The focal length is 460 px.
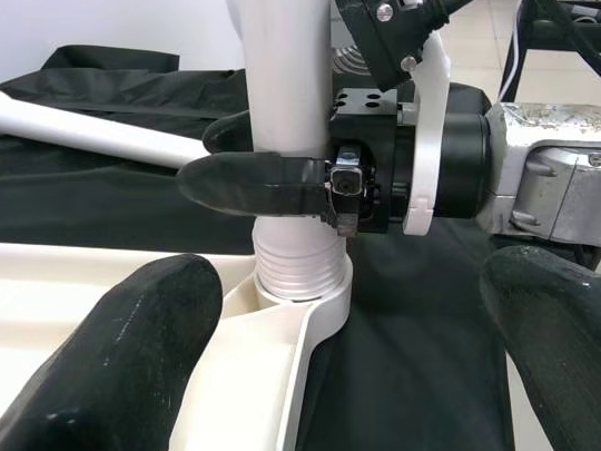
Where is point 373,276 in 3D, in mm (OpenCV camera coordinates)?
(43, 30, 264)

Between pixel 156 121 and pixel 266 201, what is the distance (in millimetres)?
308

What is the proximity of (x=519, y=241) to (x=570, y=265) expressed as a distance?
0.546 ft

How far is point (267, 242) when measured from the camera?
0.23 metres

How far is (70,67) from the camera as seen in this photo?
1.904ft

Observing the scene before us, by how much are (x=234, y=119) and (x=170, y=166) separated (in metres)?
0.17

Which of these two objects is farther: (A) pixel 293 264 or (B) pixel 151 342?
(A) pixel 293 264

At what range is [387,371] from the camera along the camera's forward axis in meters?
0.21

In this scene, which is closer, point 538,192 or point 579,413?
point 579,413

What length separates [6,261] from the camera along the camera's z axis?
0.26 m

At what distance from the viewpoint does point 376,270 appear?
0.880ft

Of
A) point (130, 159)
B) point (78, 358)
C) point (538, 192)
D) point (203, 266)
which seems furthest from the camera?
point (130, 159)

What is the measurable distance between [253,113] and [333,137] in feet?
0.12

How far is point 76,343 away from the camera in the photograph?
0.211ft

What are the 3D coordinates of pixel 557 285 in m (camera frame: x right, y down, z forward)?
(0.045, 0.011, 0.078)

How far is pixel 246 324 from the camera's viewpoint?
0.718 feet

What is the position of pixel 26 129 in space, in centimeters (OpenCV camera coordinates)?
(-23.9, -8.3, 40.0)

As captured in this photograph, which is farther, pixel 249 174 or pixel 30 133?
pixel 30 133

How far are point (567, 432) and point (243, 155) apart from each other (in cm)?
15.6

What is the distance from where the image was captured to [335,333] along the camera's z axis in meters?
0.23

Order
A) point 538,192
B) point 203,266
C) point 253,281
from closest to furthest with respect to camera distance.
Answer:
1. point 203,266
2. point 538,192
3. point 253,281

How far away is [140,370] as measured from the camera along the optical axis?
6.5 cm
